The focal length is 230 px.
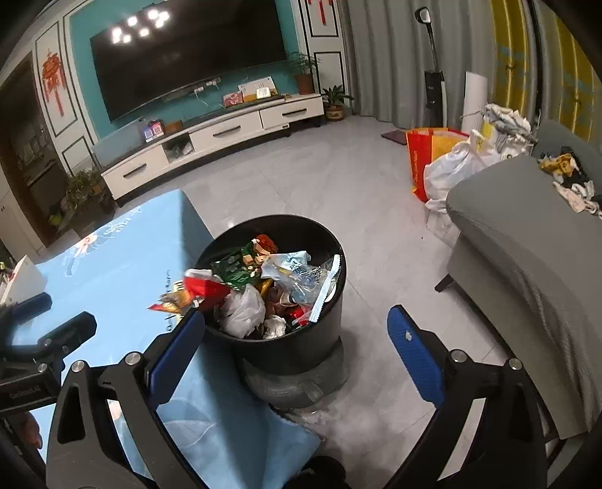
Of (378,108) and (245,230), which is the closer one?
(245,230)

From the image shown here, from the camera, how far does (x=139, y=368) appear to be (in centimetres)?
5.8

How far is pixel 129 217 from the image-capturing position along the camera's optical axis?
506 millimetres

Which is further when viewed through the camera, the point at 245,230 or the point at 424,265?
the point at 424,265

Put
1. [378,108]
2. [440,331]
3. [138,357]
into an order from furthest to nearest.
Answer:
[378,108]
[440,331]
[138,357]

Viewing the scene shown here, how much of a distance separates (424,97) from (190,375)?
7.141ft

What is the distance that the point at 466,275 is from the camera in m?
0.525

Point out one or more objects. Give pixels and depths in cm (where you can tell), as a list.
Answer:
- dark television (188, 56)
- teal wall (81, 44)
- white cabinet (210, 140): 165.6 cm
- black bin (294, 352): 27.0 cm

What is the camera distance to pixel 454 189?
484mm

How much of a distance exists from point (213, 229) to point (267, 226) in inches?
32.31

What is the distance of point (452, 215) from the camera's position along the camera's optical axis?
46.6cm

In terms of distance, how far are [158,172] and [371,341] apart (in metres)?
1.889

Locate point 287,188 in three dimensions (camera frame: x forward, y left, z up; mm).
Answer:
(1290, 58, 320)

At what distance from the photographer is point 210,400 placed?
197 mm

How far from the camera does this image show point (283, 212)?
112.9 cm

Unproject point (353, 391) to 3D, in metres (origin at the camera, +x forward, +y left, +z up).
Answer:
(0.520, -0.150, -0.393)

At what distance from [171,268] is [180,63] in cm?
197.6

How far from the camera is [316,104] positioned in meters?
1.841
